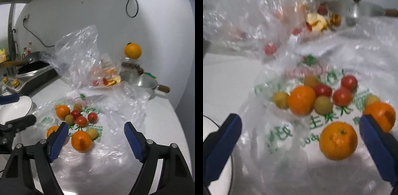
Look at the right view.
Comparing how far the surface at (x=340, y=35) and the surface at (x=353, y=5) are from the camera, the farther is the surface at (x=353, y=5).
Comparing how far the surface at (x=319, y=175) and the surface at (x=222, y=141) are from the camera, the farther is the surface at (x=319, y=175).
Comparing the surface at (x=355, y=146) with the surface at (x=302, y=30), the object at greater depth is the surface at (x=302, y=30).
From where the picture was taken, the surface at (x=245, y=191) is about 0.161 meters away.
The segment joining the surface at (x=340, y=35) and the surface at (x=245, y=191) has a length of 0.269 meters.
